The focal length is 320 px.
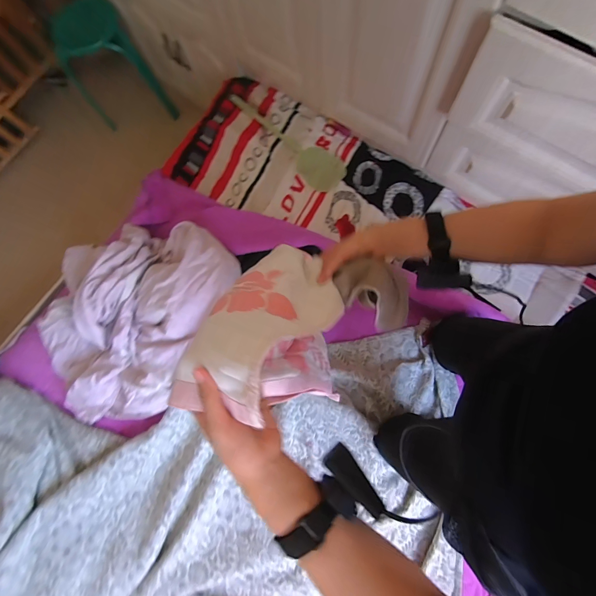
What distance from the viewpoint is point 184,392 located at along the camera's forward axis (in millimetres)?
331

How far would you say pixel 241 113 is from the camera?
103.7 cm

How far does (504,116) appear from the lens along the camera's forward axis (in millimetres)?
600

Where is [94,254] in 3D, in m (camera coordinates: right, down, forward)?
(-0.636, -0.136, 0.988)

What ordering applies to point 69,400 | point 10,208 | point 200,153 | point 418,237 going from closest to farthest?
point 418,237 < point 69,400 < point 200,153 < point 10,208

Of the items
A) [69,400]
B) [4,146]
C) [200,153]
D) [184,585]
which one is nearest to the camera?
[184,585]

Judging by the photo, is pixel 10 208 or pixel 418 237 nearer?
pixel 418 237

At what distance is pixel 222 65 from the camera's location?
107.3 centimetres

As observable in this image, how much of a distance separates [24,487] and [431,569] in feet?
3.304

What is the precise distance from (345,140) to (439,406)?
0.815 metres

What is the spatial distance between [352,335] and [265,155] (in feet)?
2.072

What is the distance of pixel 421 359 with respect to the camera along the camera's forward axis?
2.812 feet

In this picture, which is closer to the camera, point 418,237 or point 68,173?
point 418,237

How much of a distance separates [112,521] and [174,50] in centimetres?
153.9

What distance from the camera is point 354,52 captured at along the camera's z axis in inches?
29.08

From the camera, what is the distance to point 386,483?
0.795 m

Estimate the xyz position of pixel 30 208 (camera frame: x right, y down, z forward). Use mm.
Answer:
(-1422, -474, 1678)

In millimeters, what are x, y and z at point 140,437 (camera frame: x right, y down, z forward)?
(-415, 367, 832)

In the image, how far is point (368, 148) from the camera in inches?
38.30

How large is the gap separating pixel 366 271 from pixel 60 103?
1.831 metres

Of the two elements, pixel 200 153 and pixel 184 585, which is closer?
pixel 184 585

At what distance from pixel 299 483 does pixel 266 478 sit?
1.32 inches

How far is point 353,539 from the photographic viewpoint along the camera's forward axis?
28.4 centimetres
